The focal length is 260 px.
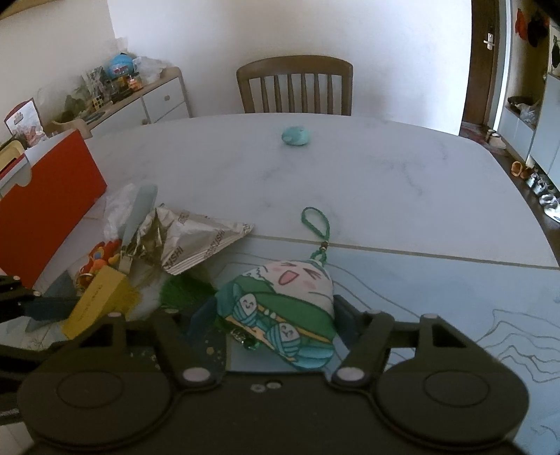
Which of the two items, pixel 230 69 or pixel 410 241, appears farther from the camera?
pixel 230 69

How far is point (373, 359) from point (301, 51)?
3.599 feet

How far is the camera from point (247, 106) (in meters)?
0.951

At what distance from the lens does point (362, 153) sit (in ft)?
0.987

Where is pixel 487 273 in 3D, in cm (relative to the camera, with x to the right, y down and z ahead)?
(17.8, 2.9, 16.5)

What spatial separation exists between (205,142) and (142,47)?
106.8 centimetres

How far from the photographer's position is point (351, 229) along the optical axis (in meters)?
0.218

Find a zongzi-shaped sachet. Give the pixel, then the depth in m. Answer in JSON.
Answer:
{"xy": [284, 308], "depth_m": 0.122}

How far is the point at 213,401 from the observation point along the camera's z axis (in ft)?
0.155

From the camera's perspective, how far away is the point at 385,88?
33.97 inches

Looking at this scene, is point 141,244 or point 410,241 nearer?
point 141,244

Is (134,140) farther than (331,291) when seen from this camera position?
Yes

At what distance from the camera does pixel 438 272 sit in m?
0.175

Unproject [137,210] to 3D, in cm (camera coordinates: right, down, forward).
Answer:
(-12.5, -2.6, 21.1)

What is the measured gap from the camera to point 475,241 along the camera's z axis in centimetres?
18.9

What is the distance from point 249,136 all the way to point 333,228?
0.225 meters

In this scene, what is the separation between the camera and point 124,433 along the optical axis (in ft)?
0.105

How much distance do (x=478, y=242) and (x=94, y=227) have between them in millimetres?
424
